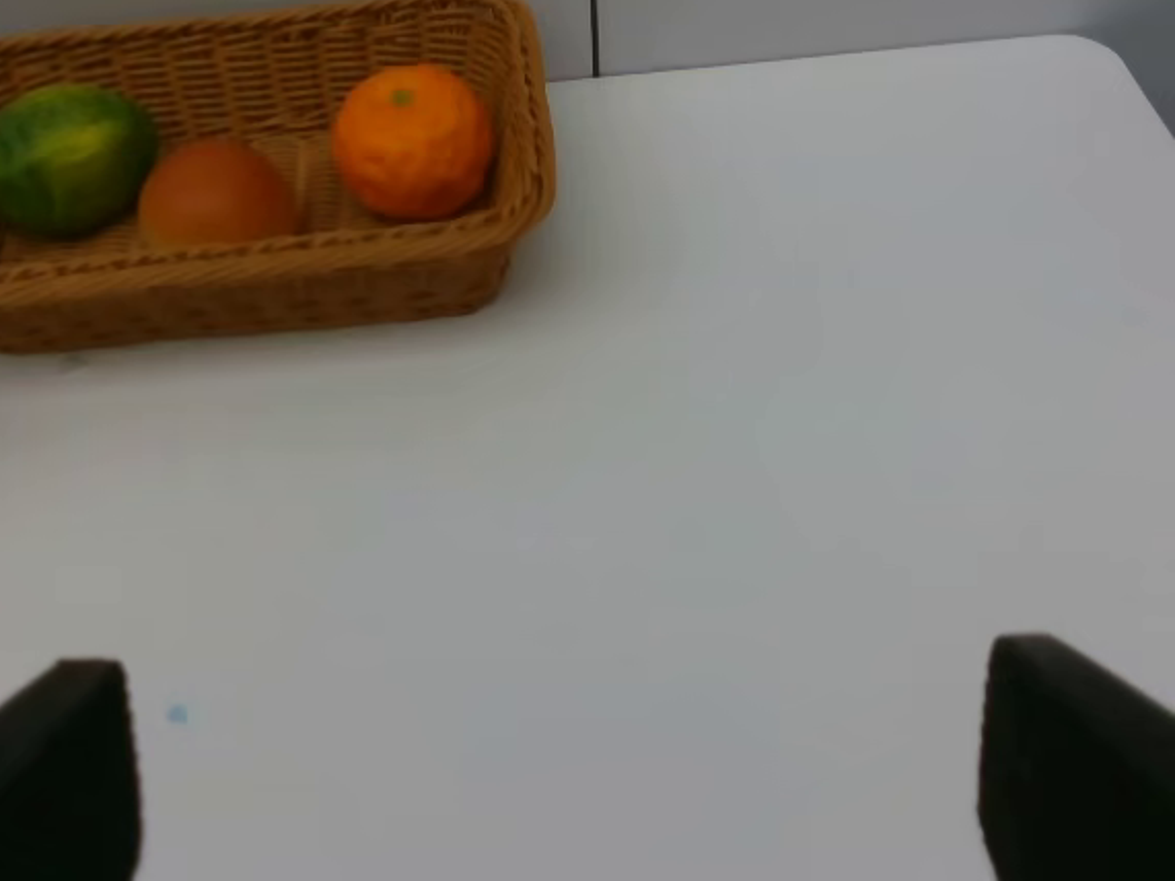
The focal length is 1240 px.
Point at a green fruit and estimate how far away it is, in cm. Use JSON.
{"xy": [60, 159], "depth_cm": 57.0}
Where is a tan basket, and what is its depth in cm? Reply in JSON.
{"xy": [266, 79], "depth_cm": 65.8}
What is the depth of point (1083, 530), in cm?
46.2
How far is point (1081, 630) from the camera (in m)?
0.432
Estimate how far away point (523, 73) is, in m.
0.591
